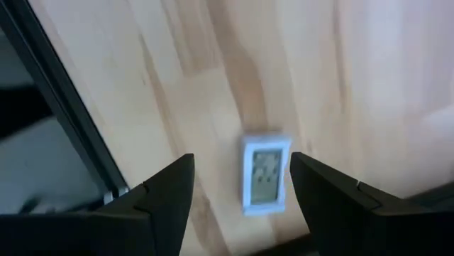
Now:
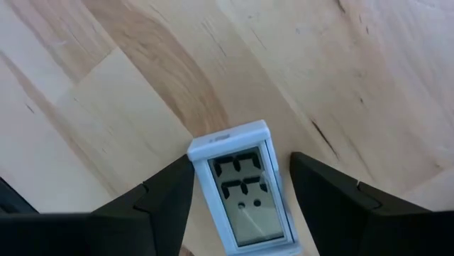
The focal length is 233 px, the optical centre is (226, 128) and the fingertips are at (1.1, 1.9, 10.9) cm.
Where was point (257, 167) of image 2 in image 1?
[275, 161]
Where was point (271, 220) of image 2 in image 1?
[272, 191]
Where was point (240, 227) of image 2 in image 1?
[254, 191]
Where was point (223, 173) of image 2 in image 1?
[257, 160]
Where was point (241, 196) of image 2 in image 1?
[261, 174]
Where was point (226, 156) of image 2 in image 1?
[263, 151]
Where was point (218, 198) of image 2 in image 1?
[250, 173]
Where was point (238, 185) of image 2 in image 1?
[262, 168]
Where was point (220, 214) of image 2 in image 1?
[248, 182]
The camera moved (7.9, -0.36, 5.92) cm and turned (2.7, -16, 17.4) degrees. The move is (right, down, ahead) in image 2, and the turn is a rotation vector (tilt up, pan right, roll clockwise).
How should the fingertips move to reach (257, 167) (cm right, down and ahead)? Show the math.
Match in image 1: (275, 161)
Lens distortion: small
With the camera's turn undone = (275, 161) rotated by (-2.7, 16, -17.4) degrees = (360, 148)
Parallax in x = 360 − 257 = 103 px
Pixels from centre = 360 − 226 = 134 px
Depth = (focal length × move right − pixels from centre × move ahead) ÷ parallax = (233 × 7.9 − 134 × 5.92) ÷ 103 = (1840.7 − 793.28) ÷ 103 = 1047.42 ÷ 103 = 10.2 cm
Right of the camera = (x − centre x) × depth ÷ focal length = (257 − 226) × 10.2 ÷ 233 = 1.4 cm
Down from the camera = (y − centre y) × depth ÷ focal length = (167 − 128) × 10.2 ÷ 233 = 1.7 cm
From the fingertips = (right, down, depth) − fingertips = (1.4, 1.7, 10.2) − (1.1, 1.9, 10.9) = (0.3, -0.2, -0.7) cm
Is that point where the fingertips would close? yes
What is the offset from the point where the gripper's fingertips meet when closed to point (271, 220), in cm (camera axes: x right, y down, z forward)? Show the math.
Match in image 1: (272, 191)
Lens distortion: small
With the camera's turn undone = (272, 191) rotated by (-2.7, 16, -17.4) degrees = (368, 181)
Parallax in x = 368 − 271 = 97 px
Pixels from centre = 368 − 226 = 142 px
Depth = (focal length × move right − pixels from centre × move ahead) ÷ parallax = (233 × 7.9 − 142 × 5.92) ÷ 97 = (1840.7 − 840.64) ÷ 97 = 1000.06 ÷ 97 = 10.3 cm
Right of the camera = (x − centre x) × depth ÷ focal length = (271 − 226) × 10.3 ÷ 233 = 2.0 cm
Down from the camera = (y − centre y) × depth ÷ focal length = (220 − 128) × 10.3 ÷ 233 = 4.1 cm
From the fingertips = (right, down, depth) − fingertips = (2.0, 4.1, 10.3) − (1.1, 1.9, 10.9) = (0.9, 2.2, -0.6) cm
Is that point where the fingertips would close? no
